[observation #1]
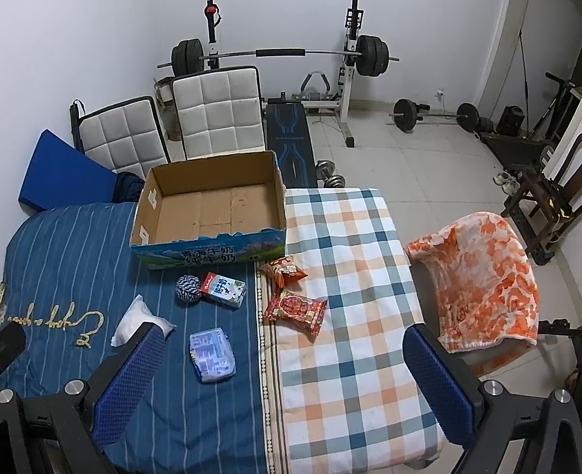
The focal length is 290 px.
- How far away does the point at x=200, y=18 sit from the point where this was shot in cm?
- Somewhere near 178cm.
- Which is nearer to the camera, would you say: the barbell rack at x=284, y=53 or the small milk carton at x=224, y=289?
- The small milk carton, it seems.
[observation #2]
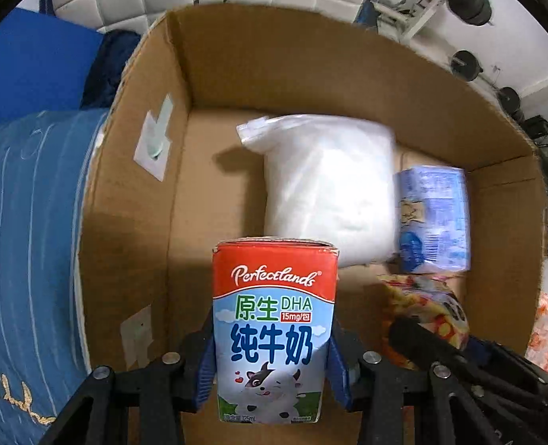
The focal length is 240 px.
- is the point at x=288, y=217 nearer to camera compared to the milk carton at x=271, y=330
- No
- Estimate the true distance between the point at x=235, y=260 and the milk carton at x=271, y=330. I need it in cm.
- Roughly 3cm.
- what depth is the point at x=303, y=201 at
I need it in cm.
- The point at x=303, y=201 sits about 16cm away.
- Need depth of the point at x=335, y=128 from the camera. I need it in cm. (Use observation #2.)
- 17cm.
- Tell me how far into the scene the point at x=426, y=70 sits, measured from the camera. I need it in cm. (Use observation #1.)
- It's about 233cm away.
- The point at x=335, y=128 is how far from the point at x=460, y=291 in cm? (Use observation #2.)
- Close to 25cm.
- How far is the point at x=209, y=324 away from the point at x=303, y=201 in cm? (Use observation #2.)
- Straight line: 10cm.
